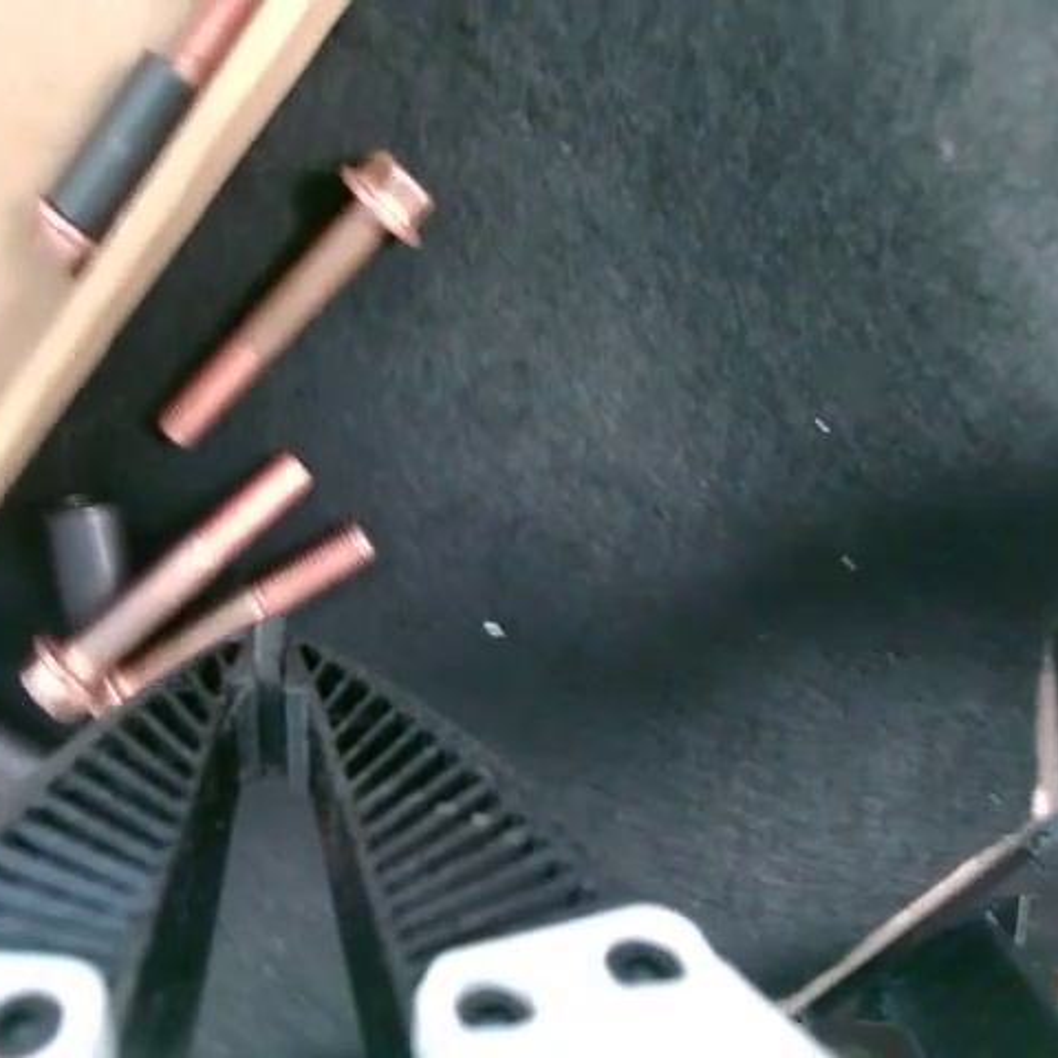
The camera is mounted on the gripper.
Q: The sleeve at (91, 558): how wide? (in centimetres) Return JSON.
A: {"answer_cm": 1.6}
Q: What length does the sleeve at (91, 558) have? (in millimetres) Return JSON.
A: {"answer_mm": 26}
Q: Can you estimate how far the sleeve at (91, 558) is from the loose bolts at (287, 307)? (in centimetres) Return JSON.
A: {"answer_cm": 7.0}
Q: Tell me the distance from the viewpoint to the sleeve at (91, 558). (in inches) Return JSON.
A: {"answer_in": 8.6}
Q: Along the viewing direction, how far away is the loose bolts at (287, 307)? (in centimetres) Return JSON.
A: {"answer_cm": 20.2}
